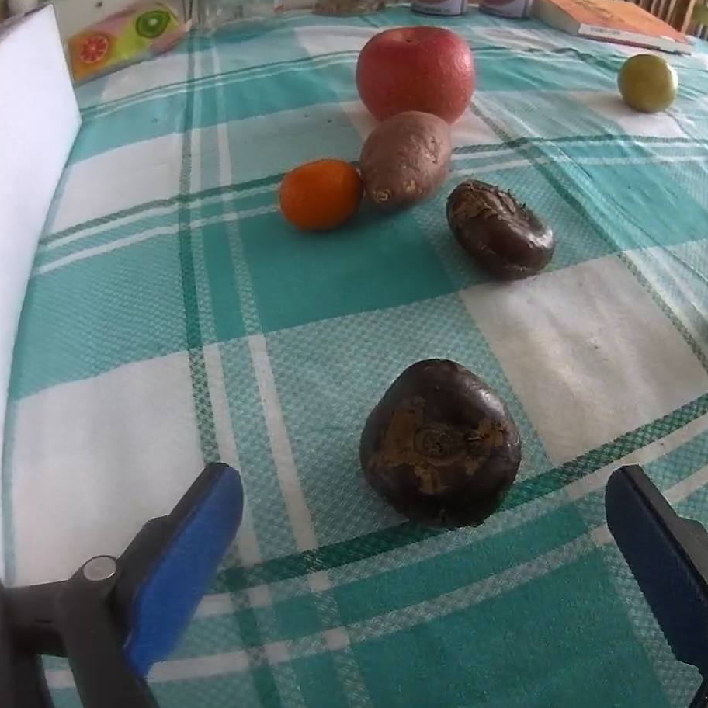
1. Measuring in pixels up from the bottom edge of the photo, is the red apple at a lesser height than the dark brown round fruit at x=438, y=446?
No.
2. A hand reaching in from which edge of the photo is more likely to knock the book, left or right?
Right.
3. A guess about which side of the dark brown round fruit at x=438, y=446 the book is on turned out correct. Which side was guessed, left or right?
Right.
4. Reading this image like a line of English text, which would you reach first, the green-yellow fruit at x=645, y=78 or the red apple?
The red apple.
5. Going from the top of the image toward the bottom, which do you get to later: the dark brown round fruit at x=438, y=446 or the green-yellow fruit at x=645, y=78?
The dark brown round fruit.
6. Taking error as where the robot ended minus where it should be, in image x increasing rightward: if it should be at the dark brown round fruit at x=438, y=446 but ended at the green-yellow fruit at x=645, y=78, is the error negative or positive?
Positive.
